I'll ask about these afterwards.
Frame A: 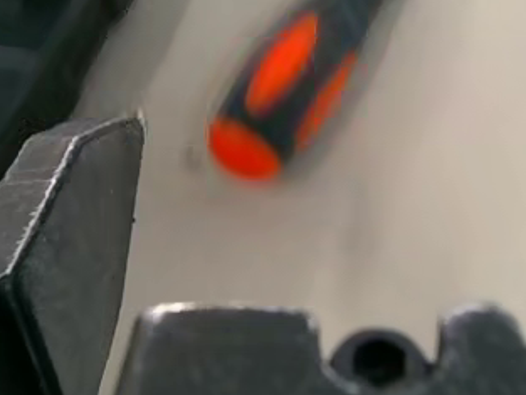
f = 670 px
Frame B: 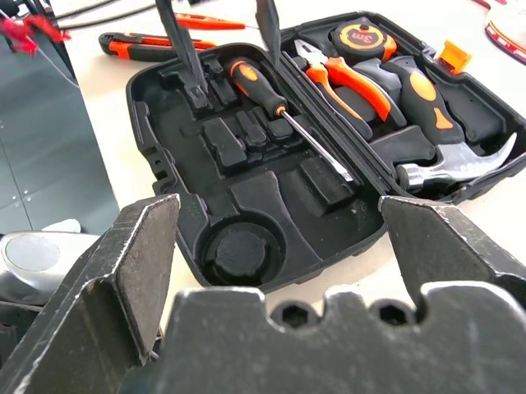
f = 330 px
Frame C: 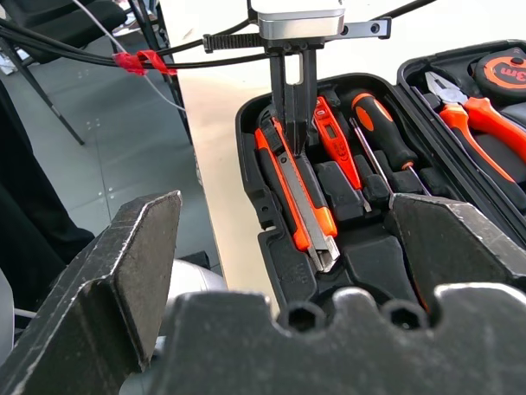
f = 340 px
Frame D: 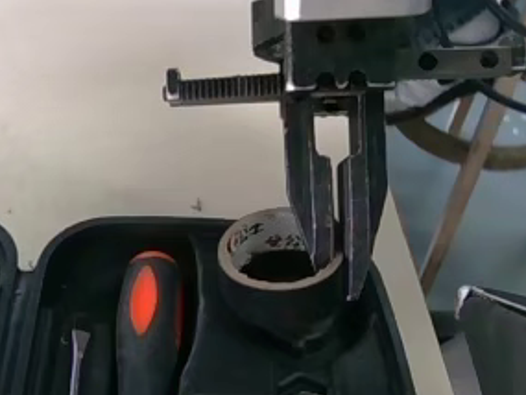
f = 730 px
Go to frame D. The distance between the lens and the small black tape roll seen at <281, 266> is 29.9 cm.
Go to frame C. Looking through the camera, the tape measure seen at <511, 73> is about 28.5 cm away.
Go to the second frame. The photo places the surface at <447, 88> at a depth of 29.3 cm.
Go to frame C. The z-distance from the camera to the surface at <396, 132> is 26.5 cm.
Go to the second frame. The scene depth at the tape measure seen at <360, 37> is 33.4 cm.
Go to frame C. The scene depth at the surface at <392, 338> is 4.6 cm.
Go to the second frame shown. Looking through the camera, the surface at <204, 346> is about 4.3 cm away.
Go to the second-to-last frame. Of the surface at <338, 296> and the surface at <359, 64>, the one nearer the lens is the surface at <338, 296>.
